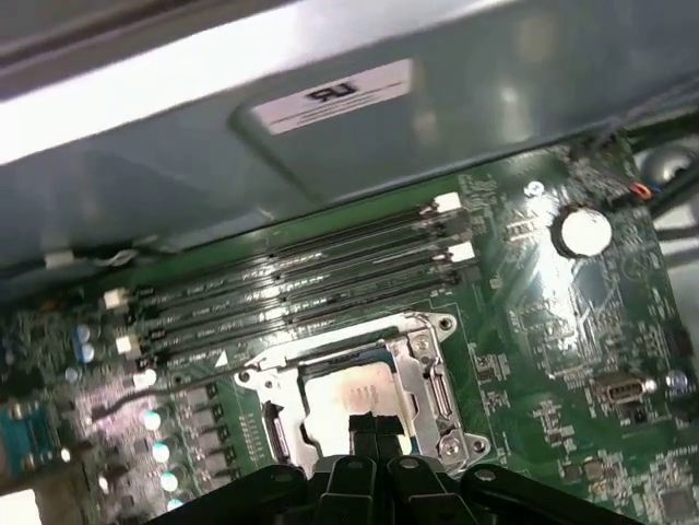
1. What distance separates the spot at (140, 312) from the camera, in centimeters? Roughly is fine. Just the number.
19
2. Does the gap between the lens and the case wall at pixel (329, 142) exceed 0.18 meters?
no
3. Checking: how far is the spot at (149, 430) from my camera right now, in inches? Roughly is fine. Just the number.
8
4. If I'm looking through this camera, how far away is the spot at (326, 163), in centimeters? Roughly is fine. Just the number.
13
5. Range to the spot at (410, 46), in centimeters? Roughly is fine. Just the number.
7
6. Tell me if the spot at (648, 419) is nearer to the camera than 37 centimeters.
yes
